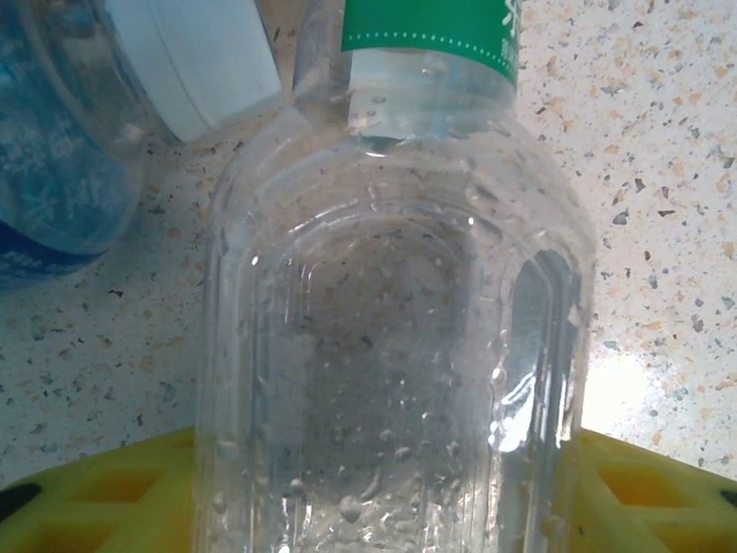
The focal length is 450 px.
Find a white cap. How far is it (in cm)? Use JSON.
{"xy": [200, 58], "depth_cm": 6.6}
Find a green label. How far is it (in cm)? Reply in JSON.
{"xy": [475, 29], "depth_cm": 6.7}
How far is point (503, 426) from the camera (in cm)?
6.8
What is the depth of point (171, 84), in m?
0.07
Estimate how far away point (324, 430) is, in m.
0.07
